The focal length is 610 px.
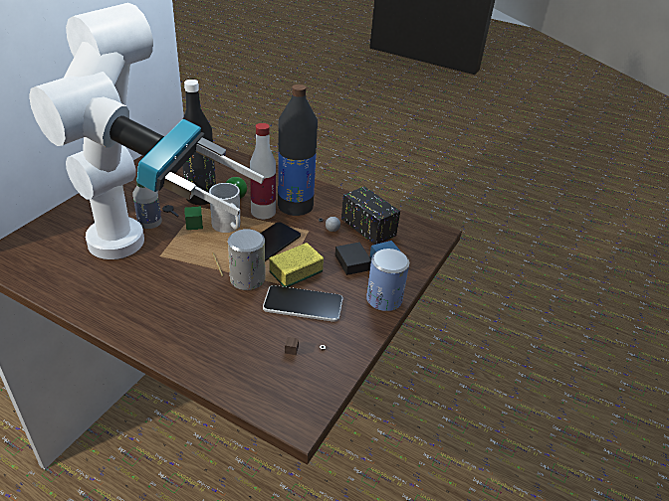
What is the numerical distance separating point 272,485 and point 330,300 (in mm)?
806

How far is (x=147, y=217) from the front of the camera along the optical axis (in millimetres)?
1376

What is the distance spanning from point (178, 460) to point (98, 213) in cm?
89.7

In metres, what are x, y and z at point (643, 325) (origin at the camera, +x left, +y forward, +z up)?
(-1.198, 2.395, -0.292)

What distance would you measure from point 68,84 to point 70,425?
1243 millimetres

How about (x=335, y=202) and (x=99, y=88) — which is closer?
(x=99, y=88)

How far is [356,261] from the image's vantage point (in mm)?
1310

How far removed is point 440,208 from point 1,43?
212.1cm

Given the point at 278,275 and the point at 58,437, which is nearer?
the point at 278,275

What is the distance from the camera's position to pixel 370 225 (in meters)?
1.386

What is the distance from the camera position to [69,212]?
1.426m

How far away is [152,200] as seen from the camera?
1357 mm

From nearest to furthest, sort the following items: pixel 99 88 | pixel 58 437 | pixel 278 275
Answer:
pixel 99 88 → pixel 278 275 → pixel 58 437

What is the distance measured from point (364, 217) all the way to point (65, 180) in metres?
0.722

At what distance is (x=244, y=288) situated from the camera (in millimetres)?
1248

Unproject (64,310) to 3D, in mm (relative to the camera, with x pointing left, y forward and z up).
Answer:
(531, 1178, -118)

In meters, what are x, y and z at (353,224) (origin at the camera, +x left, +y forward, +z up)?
(-0.046, 1.438, 0.062)

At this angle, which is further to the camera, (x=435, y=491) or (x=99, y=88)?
(x=435, y=491)

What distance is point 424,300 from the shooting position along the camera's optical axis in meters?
2.423

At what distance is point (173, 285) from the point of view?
1.253 metres

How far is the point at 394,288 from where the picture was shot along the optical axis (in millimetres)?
1194

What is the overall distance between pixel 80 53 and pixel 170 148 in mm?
215

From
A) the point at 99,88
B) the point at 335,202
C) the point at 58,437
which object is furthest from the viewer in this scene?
the point at 58,437
